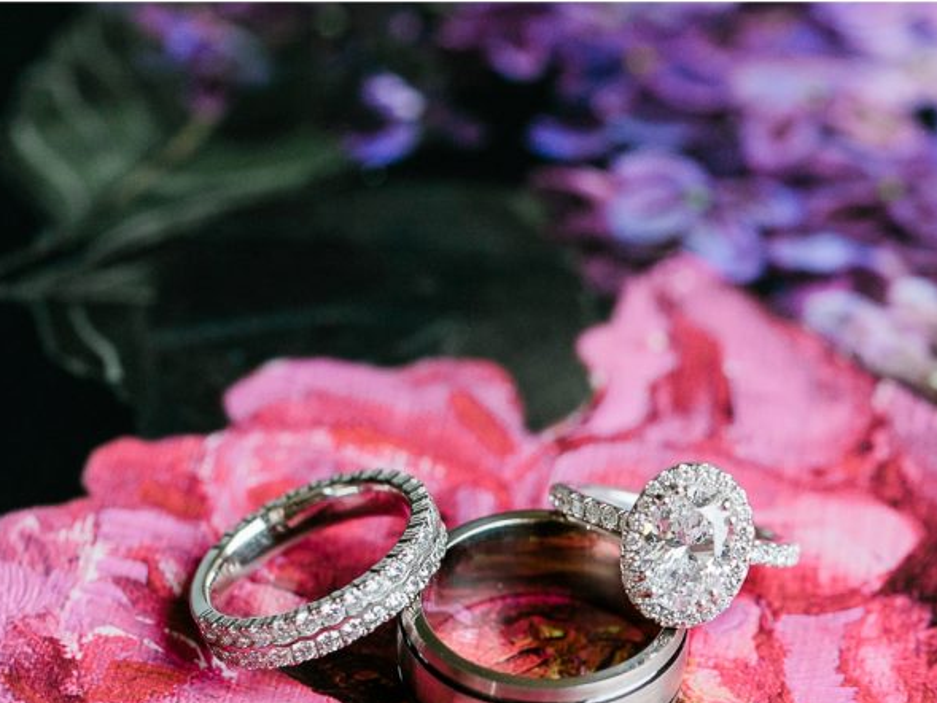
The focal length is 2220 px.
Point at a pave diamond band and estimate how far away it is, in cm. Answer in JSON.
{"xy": [339, 603], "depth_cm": 16.6}
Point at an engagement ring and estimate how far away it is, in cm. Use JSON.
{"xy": [680, 539], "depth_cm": 17.1}
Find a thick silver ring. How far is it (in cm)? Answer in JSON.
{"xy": [524, 699], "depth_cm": 16.2}
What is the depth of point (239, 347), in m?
0.202
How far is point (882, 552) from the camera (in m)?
0.183
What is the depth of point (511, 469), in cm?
19.1
